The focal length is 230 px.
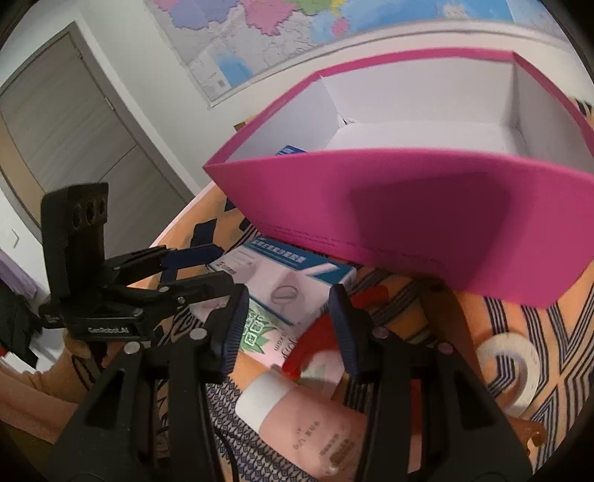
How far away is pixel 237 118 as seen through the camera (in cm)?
58.8

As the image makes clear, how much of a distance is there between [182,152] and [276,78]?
35.13 inches

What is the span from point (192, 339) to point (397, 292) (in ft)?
0.432

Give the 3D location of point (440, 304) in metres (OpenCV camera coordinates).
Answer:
(0.090, 0.043, 0.109)

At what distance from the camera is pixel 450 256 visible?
0.329 feet

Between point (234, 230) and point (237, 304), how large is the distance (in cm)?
20.8

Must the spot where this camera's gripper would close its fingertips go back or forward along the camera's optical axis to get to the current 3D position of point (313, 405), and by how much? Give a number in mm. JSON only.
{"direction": "back", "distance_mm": 34}

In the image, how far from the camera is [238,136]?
21.6cm

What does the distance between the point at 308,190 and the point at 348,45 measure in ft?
1.026

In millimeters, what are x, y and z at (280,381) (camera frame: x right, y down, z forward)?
(-4, 87, 114)

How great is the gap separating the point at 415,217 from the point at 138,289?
0.555 feet

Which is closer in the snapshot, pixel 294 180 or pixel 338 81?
pixel 294 180

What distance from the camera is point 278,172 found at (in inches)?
5.20

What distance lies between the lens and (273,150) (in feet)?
0.818

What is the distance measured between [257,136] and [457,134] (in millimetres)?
240

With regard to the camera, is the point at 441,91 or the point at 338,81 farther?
the point at 338,81

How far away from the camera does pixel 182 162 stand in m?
1.217

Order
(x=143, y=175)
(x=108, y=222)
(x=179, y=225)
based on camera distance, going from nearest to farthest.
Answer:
(x=179, y=225)
(x=108, y=222)
(x=143, y=175)

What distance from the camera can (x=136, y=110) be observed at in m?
0.963

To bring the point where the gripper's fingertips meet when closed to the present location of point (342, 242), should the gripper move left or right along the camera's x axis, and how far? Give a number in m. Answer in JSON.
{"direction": "right", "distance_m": 0.038}

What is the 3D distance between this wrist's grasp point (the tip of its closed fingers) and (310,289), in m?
0.028

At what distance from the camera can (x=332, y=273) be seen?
16.0 cm

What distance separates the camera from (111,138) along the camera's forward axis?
36.16 inches

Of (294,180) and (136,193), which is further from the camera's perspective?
(136,193)

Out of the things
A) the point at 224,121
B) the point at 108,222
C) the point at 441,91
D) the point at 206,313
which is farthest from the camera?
the point at 108,222

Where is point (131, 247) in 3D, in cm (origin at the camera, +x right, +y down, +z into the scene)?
(-92.3, 8.4, 111.6)

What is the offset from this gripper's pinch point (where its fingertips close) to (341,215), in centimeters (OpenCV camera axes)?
(3.1, -4.7, 0.4)
